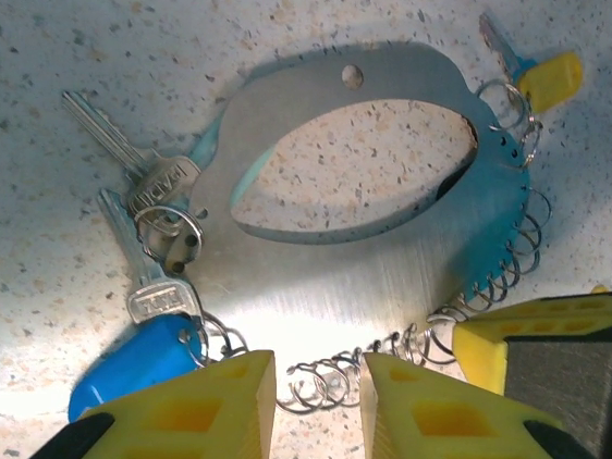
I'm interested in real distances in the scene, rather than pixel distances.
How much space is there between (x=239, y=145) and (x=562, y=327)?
0.129 m

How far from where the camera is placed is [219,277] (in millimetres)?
151

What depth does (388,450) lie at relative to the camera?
69 mm

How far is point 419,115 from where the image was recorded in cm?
17.8

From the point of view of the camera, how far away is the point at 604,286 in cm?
25.2

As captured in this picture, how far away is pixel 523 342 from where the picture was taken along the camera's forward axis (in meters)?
0.142

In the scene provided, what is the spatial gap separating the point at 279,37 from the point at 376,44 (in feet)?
0.135

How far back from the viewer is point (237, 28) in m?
0.142

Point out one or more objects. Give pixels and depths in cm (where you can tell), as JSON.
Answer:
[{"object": "blue key", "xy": [138, 361], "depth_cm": 13.8}, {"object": "plain silver key", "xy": [127, 160], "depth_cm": 13.4}, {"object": "yellow-headed key", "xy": [547, 78], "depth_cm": 20.3}, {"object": "keyring", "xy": [323, 285]}]

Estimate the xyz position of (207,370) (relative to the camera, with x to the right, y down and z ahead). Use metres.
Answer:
(-0.019, 0.027, 0.082)

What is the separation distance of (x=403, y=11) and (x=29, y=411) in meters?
0.195

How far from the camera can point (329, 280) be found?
17.1cm

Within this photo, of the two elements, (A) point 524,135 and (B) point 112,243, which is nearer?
(B) point 112,243

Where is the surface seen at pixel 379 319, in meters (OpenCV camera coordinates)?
(0.032, 0.039, 0.184)

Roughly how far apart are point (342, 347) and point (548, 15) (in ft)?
0.618

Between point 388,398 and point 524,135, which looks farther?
point 524,135

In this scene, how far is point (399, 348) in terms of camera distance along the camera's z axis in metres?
0.191

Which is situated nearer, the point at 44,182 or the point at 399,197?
the point at 44,182
